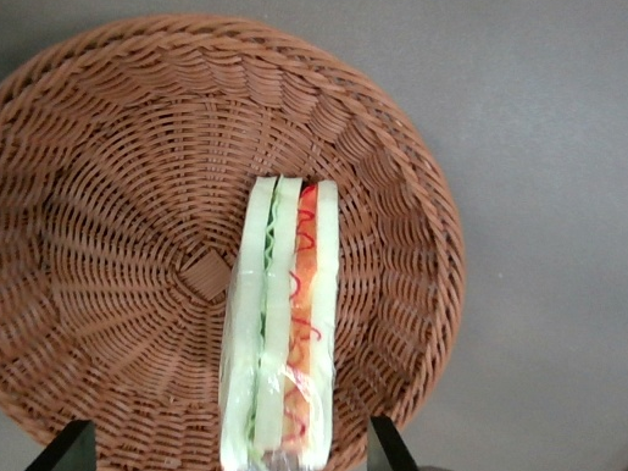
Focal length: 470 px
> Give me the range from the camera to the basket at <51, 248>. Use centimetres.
28.7
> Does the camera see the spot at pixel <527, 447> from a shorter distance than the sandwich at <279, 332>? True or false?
false
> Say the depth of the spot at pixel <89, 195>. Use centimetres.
27.7
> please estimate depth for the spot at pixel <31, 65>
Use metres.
0.219
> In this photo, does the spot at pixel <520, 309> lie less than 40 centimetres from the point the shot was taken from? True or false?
true
